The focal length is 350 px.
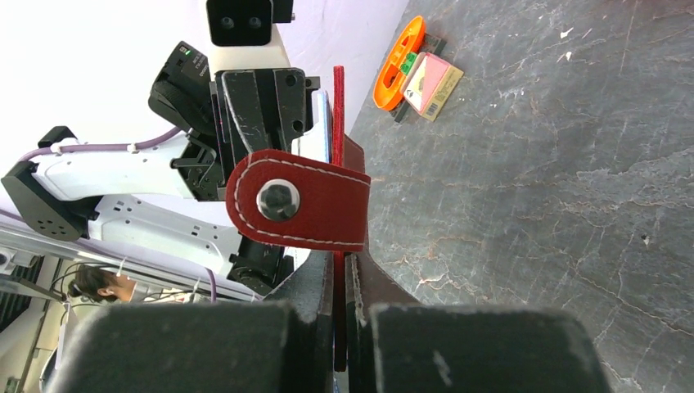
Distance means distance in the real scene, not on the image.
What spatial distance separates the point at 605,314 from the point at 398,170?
0.314 m

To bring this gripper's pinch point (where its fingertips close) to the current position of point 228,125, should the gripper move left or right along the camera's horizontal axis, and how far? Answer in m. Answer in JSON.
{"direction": "left", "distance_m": 0.080}

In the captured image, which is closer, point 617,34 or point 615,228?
point 615,228

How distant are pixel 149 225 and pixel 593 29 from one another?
0.529 meters

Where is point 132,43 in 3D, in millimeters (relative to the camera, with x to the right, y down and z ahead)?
(-423, -305, 695)

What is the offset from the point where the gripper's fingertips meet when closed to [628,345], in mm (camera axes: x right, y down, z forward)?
(136, 54, 17)

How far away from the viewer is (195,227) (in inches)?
20.24

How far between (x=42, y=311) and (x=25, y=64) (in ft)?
16.520

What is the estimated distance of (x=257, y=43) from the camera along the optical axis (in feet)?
0.841

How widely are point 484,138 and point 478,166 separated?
0.028 metres

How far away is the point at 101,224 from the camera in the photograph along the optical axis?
0.460 metres

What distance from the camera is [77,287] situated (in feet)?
4.990

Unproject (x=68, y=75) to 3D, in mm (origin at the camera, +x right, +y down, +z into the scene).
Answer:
(-541, -238, 685)

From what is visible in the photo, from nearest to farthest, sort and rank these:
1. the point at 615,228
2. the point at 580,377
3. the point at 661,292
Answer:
the point at 580,377, the point at 661,292, the point at 615,228

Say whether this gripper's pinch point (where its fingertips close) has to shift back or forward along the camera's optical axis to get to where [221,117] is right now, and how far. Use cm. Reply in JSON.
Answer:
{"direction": "forward", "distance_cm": 9.8}

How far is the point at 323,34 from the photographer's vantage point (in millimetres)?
773

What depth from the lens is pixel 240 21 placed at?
23.8 cm

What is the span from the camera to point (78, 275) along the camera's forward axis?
1.493 metres

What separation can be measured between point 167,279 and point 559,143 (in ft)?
2.816

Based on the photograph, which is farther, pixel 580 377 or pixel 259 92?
pixel 259 92

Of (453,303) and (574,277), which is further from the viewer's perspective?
(453,303)

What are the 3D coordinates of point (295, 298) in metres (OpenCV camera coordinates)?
(-0.011, 0.023, 0.080)

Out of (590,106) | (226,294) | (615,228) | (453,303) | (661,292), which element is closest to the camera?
(661,292)

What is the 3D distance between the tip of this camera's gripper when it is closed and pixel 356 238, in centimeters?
5.1

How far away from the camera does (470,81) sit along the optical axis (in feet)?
1.260

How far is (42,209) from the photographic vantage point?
1.380 ft

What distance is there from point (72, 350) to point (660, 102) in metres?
0.263
